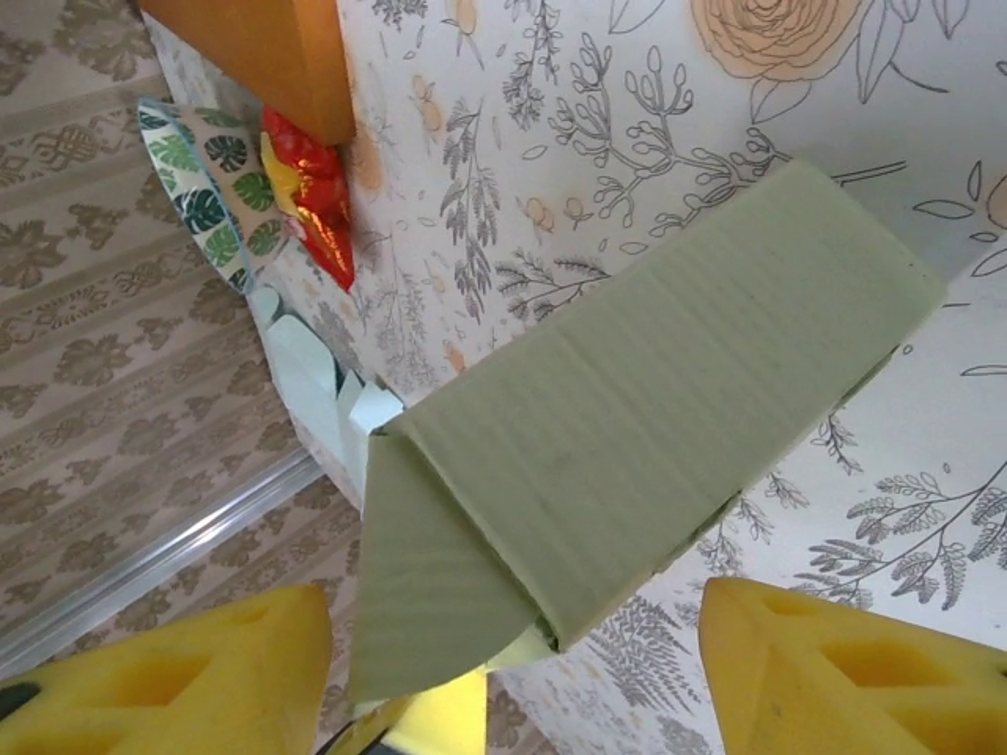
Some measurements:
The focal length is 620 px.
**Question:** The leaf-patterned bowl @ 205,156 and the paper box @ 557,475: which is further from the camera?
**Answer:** the leaf-patterned bowl

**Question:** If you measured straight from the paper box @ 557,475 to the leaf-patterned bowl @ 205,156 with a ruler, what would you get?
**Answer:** ~31.6 centimetres

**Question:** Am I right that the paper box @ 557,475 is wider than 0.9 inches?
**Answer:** yes

